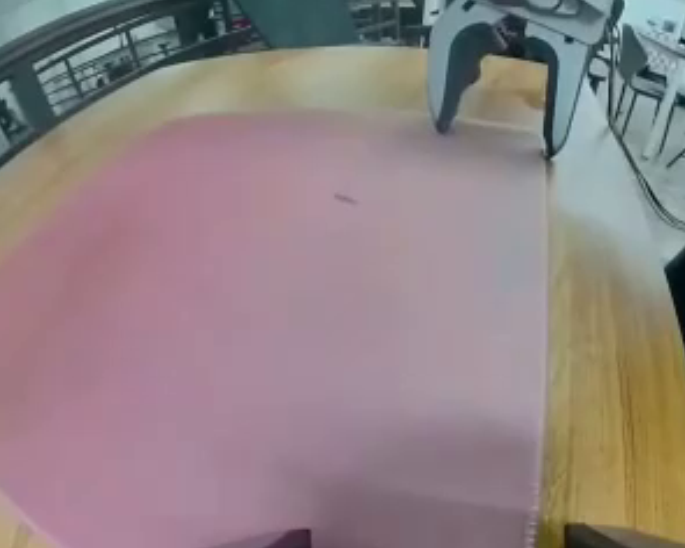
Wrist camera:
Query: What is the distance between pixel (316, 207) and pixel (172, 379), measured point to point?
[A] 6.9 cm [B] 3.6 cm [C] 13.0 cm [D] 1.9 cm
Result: [C]
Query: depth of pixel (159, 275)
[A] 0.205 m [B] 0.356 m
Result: [A]
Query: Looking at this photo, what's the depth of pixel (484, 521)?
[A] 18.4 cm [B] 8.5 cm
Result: [B]
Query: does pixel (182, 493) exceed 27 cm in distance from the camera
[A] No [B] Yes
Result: [A]
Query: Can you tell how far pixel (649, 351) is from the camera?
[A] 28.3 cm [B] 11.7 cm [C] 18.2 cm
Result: [B]
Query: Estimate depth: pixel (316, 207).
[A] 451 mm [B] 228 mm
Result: [B]
